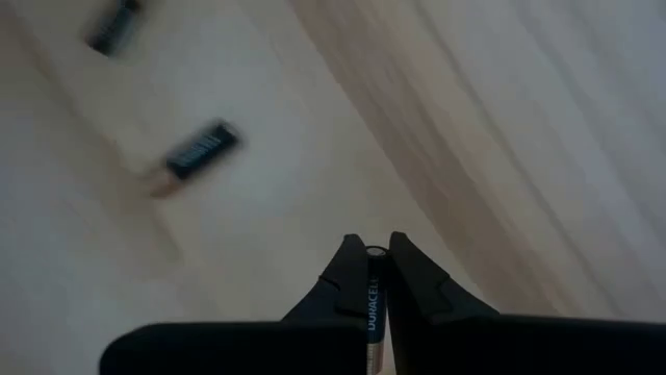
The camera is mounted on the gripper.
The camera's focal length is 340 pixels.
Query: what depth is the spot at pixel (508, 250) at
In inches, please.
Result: 6.4 in.
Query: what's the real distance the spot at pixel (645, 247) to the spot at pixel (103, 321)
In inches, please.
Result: 10.6 in.
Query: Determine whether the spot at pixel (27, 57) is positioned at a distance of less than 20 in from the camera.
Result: Yes.
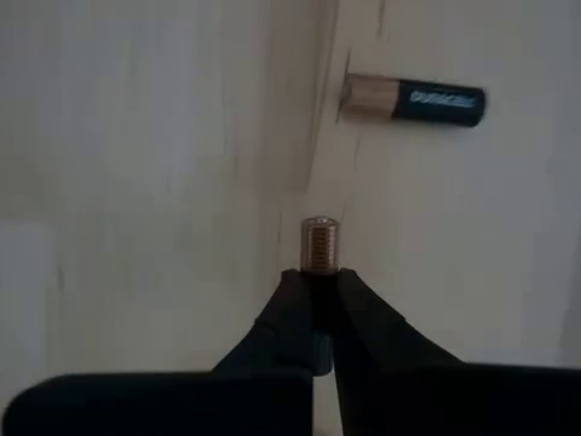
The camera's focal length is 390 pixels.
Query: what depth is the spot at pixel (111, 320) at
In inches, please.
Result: 5.6 in.
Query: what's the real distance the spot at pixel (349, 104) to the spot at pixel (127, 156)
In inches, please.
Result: 3.1 in.
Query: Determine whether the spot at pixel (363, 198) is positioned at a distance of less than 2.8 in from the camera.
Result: No.
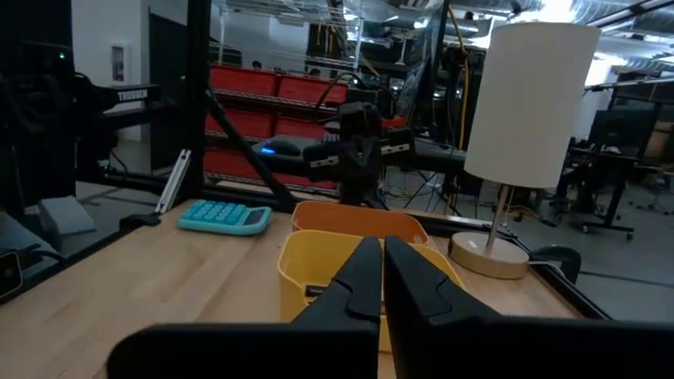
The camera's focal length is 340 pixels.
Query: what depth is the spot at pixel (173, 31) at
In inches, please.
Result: 138.2 in.
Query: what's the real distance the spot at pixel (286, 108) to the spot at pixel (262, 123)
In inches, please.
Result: 9.0 in.
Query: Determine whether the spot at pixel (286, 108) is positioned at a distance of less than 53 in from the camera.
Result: No.
